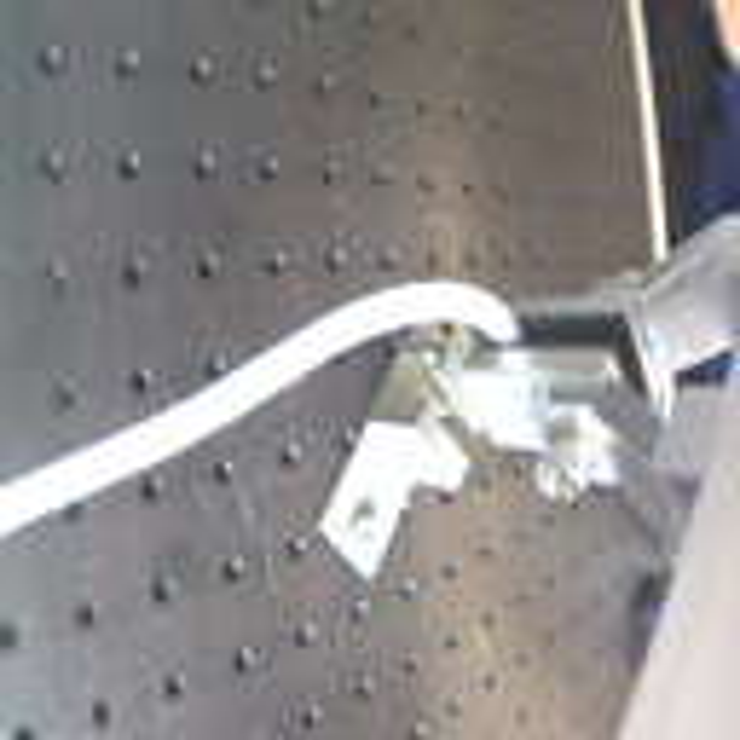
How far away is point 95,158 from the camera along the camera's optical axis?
0.533ft

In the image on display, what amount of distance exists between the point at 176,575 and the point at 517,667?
0.18 metres

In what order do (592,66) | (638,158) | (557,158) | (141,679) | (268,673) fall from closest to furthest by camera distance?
1. (141,679)
2. (268,673)
3. (557,158)
4. (592,66)
5. (638,158)

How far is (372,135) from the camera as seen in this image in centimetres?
22.6

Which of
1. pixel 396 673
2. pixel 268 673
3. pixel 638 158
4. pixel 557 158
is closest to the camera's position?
pixel 268 673

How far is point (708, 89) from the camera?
79.8cm

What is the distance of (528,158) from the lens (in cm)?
28.6

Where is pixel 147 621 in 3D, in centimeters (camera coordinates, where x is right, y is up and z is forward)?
(-6.6, -5.7, 17.0)

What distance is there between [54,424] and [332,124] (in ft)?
0.41

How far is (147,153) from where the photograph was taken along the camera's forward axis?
0.565ft

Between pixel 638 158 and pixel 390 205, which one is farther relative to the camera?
pixel 638 158

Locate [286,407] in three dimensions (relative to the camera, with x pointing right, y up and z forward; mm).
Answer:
(-26, -10, 202)

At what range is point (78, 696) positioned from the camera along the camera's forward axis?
0.512ft

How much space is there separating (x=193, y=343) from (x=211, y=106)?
58mm

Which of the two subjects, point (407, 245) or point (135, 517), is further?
point (407, 245)

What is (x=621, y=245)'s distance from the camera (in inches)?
13.51

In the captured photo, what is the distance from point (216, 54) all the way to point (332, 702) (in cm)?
17.6

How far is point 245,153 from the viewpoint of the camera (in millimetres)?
193

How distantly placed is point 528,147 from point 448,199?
0.216ft

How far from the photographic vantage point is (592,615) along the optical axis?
322mm

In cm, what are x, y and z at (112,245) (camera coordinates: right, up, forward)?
(-7.4, 2.7, 16.6)

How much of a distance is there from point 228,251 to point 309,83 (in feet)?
0.19

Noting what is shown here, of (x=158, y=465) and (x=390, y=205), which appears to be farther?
(x=390, y=205)
